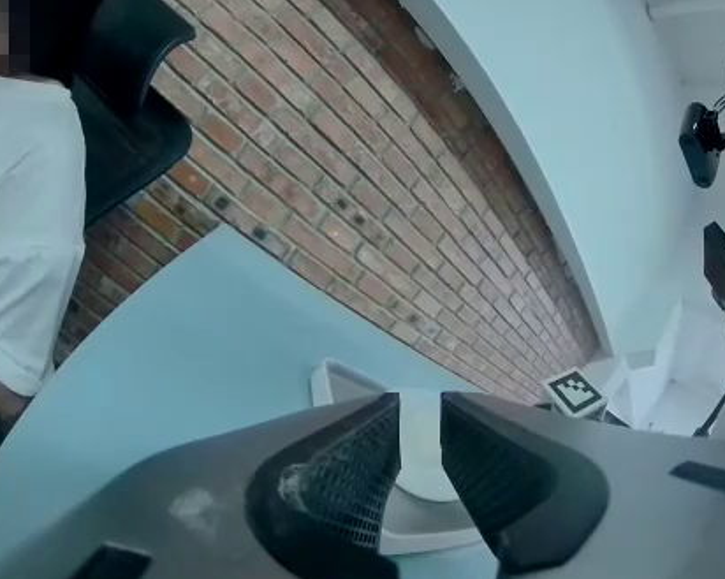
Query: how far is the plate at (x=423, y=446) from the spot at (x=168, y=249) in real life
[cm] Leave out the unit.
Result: 65.8
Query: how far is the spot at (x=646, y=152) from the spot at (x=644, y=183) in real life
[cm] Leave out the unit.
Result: 16.5
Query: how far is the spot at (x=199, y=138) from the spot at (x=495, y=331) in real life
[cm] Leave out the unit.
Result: 114.2
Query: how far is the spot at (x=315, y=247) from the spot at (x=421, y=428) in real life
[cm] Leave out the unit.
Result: 47.8
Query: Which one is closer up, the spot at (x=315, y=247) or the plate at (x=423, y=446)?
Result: plate at (x=423, y=446)
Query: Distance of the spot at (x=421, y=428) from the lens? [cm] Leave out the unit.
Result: 37.3
